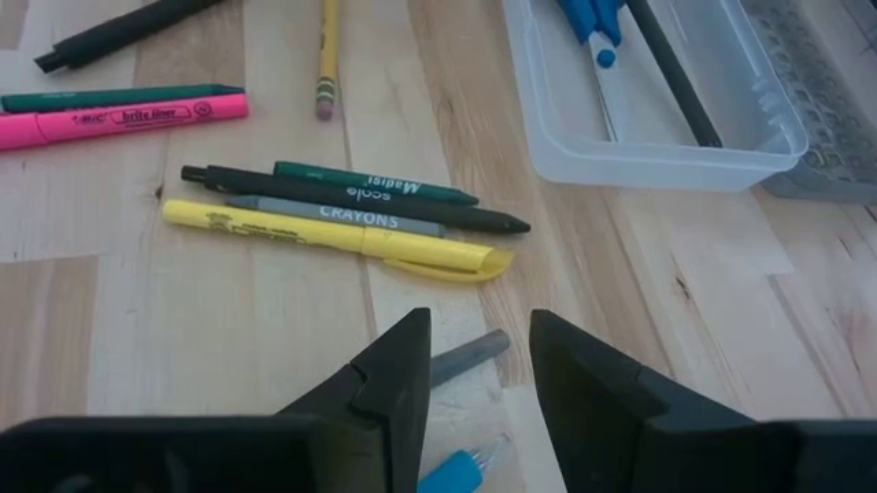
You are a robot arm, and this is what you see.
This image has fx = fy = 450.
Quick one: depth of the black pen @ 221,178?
Around 17.5cm

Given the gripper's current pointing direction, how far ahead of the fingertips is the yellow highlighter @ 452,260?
Around 7.2cm

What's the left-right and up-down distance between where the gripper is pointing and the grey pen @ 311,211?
6.3cm to the left, 0.7cm up

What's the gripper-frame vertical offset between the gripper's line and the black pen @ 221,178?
2.1cm up

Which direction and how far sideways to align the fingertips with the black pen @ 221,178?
9.7cm to the left

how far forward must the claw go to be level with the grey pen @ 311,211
Around 7.6cm

